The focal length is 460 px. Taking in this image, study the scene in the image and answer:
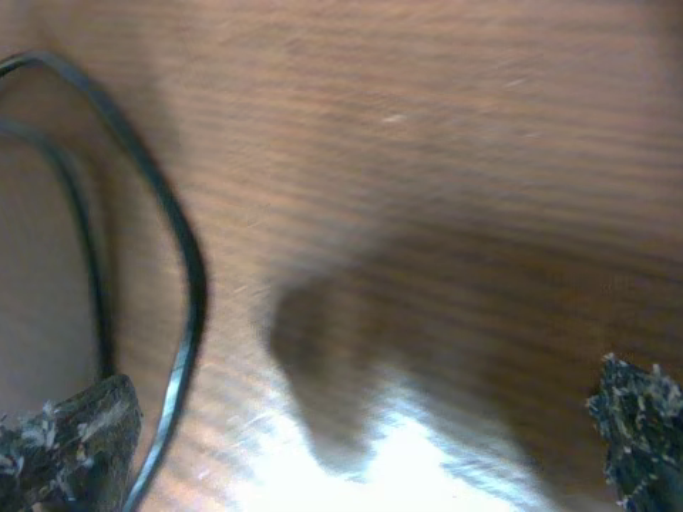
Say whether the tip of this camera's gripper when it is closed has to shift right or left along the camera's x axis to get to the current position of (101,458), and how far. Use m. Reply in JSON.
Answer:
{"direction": "left", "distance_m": 0.046}

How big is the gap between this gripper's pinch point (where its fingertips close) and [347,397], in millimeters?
24

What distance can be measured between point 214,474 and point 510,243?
105 mm

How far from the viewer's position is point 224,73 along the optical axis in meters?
0.140

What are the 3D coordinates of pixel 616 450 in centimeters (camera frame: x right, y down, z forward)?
(5.4, 3.8, 8.8)

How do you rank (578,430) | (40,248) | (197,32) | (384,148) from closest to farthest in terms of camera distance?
1. (578,430)
2. (384,148)
3. (197,32)
4. (40,248)

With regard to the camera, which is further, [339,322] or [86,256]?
[86,256]

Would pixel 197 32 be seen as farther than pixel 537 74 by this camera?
Yes

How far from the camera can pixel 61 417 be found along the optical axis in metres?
0.074

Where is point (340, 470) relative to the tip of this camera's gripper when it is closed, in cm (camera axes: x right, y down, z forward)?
(-0.3, 2.1, 2.4)

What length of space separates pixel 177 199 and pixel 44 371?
81mm

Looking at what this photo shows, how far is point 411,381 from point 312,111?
0.251 ft

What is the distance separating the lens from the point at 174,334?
14.3cm

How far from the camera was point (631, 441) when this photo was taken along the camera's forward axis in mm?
83

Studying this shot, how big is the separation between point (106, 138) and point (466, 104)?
0.394 feet

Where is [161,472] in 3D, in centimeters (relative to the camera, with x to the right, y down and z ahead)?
(-5.5, 6.6, 14.2)

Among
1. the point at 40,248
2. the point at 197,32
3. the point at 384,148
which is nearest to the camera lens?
the point at 384,148

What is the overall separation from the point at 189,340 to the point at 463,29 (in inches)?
4.51

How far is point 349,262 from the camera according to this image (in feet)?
0.397

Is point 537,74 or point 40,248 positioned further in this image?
point 40,248

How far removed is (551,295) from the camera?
0.102 m

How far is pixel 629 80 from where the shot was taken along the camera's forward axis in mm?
98

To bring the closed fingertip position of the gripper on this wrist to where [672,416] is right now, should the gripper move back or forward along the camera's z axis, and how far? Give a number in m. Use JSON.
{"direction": "back", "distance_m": 0.022}

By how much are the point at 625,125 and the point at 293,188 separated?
82 mm

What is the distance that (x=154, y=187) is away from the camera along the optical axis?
0.487ft

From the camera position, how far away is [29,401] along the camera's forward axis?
6.58 inches

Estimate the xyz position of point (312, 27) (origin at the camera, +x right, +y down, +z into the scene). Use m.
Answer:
(-0.008, -0.064, 0.129)
